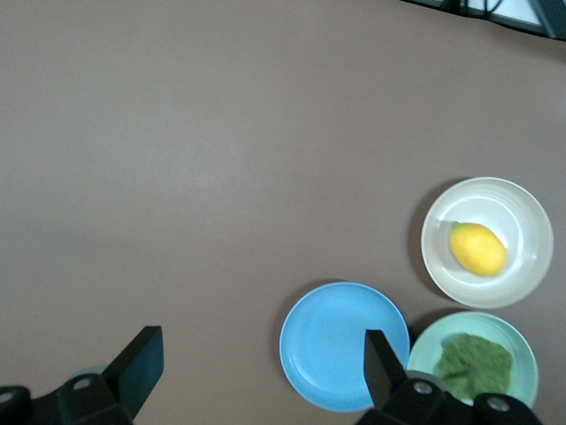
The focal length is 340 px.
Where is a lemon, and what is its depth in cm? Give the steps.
Location: (478, 249)
Endpoints: (453, 225), (500, 272)
Apparent size = √((500 - 453)² + (272 - 225)²) = 66 px
Actual size ≈ 9.4 cm
Distance = focal length · actual size / apparent size = 340 · 9.4 / 66 = 48.4 cm
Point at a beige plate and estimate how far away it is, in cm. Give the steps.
Location: (523, 211)
Endpoints: (486, 177), (486, 308)
Apparent size = 308 - 177 = 131 px
Actual size ≈ 20.2 cm
Distance = focal length · actual size / apparent size = 340 · 20.2 / 131 = 52.4 cm
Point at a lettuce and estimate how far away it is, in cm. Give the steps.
Location: (475, 364)
Endpoints: (440, 358), (510, 381)
Apparent size = √((510 - 440)² + (381 - 358)²) = 74 px
Actual size ≈ 11.1 cm
Distance = focal length · actual size / apparent size = 340 · 11.1 / 74 = 51.0 cm
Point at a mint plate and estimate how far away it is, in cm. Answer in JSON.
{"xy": [529, 359], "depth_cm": 52.1}
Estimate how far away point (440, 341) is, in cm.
53.3
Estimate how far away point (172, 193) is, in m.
0.547
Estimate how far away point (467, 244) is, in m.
0.500
